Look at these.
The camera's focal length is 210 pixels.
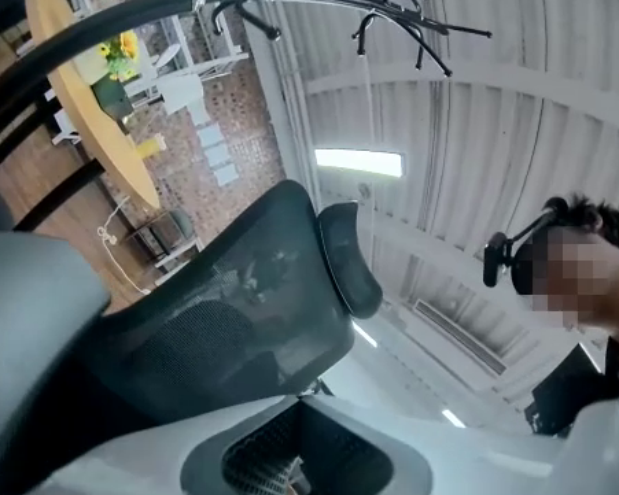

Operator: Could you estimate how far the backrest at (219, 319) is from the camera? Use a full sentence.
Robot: From the viewpoint of this photo, the backrest at (219, 319) is 0.33 m away.
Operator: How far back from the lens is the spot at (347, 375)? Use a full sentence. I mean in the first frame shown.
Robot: From the lens, the spot at (347, 375) is about 3.65 m away.
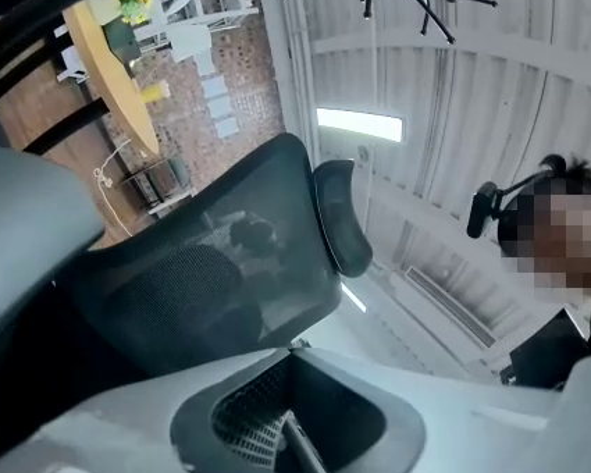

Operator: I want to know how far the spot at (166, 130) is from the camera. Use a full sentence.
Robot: Looking through the camera, the spot at (166, 130) is about 2.07 m away.
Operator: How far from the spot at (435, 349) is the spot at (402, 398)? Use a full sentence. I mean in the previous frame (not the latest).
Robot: Going straight from the spot at (402, 398) to the spot at (435, 349) covers 1.64 m.
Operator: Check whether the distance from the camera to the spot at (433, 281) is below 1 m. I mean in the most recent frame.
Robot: no
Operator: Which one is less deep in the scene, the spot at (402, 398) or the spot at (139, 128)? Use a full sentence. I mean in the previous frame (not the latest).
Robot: For the spot at (402, 398) versus the spot at (139, 128), closer to the camera is the spot at (139, 128).
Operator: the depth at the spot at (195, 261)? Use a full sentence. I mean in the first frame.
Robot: By my estimate, the spot at (195, 261) is 0.31 m from the camera.
